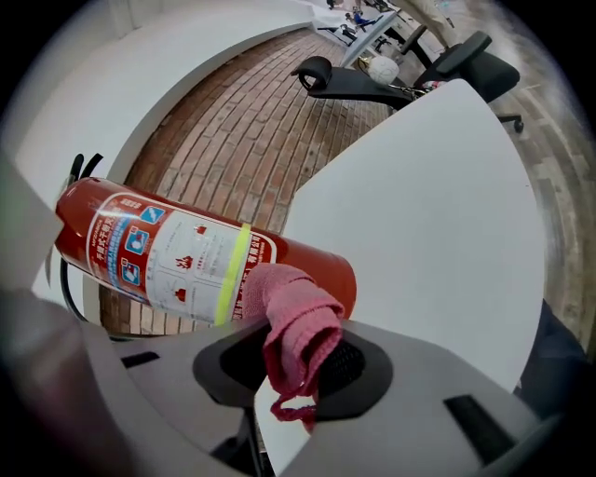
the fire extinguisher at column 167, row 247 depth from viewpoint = 94 millimetres
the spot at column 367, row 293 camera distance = 153 millimetres
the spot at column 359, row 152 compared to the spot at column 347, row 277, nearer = The spot at column 347, row 277
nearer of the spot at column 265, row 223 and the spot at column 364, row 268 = The spot at column 364, row 268
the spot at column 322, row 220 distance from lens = 307 millimetres
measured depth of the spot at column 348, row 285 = 166 millimetres
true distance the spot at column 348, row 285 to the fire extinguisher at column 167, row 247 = 194 millimetres
